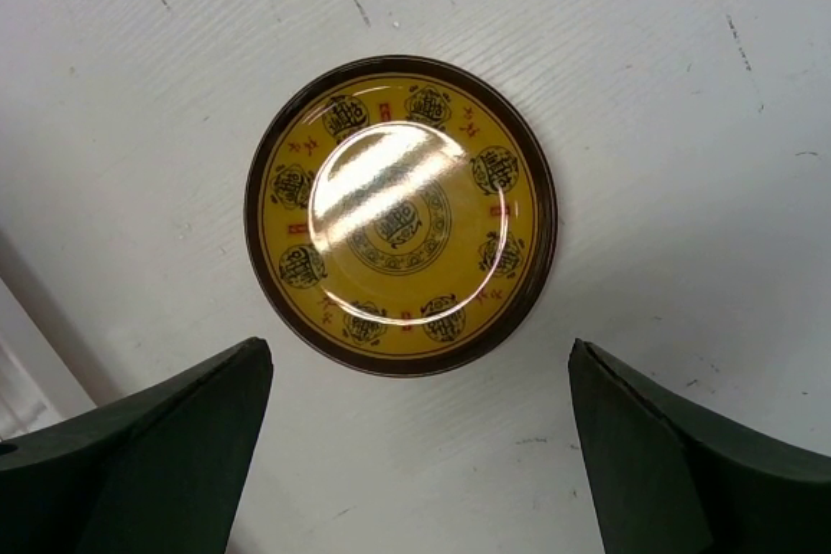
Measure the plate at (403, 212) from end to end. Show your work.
Actual size: about 15.1 cm
Endpoints: (400, 56), (400, 374)
Apparent size = 374 - 56 = 318 px
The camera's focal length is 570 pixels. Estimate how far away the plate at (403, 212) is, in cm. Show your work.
Depth = focal length * actual size / apparent size = 570 * 15.1 / 318 = 27.1 cm
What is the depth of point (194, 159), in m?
0.292
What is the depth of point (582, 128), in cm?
26.1
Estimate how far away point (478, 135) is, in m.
0.262
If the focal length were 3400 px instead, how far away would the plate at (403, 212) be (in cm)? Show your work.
Depth = focal length * actual size / apparent size = 3400 * 15.1 / 318 = 161.4 cm
